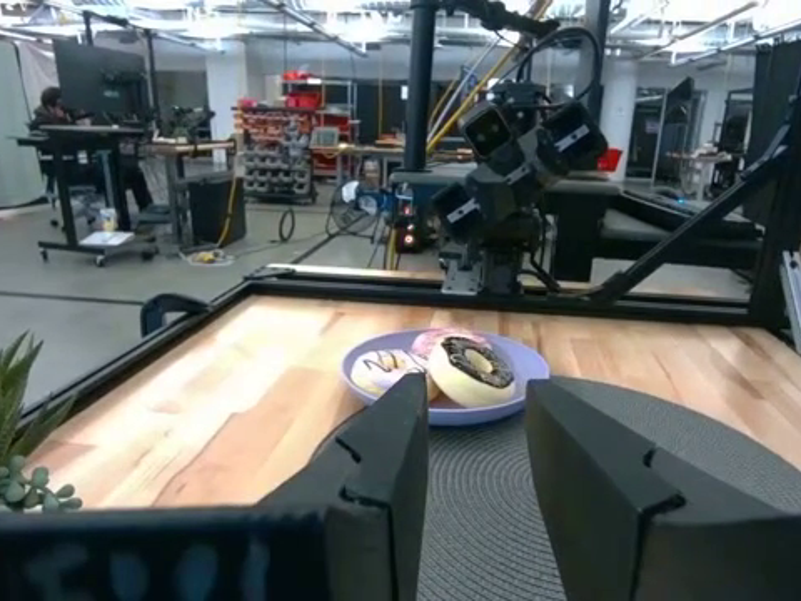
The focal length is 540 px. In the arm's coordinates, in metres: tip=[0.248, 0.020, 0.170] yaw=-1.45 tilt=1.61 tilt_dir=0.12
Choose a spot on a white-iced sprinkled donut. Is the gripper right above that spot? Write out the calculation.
White-iced sprinkled donut: pixel (473, 376)
Going straight down, the gripper lands: below the image
Gap right in the image ≈ 0.027 m
Gap up in the image ≈ 0.312 m
Image right, in the arm's axes = (cos(yaw), sin(yaw)) = (cos(-1.45), sin(-1.45)) = (0.121, -0.993)
Image up, in the arm's axes = (-sin(yaw), cos(yaw)) = (0.993, 0.121)
Move = gap right × image right + gap up × image up = 0.027 × (0.121, -0.993) + 0.312 × (0.993, 0.121) = (0.313, 0.011) m
Target = tip + move = (0.248, 0.020) + (0.313, 0.011) = (0.561, 0.031) m
Length of the move = √(0.313² + 0.011²) = 0.313 m
Lined up (within 0.02 m)? 0.313 ≥ 0.02, so no
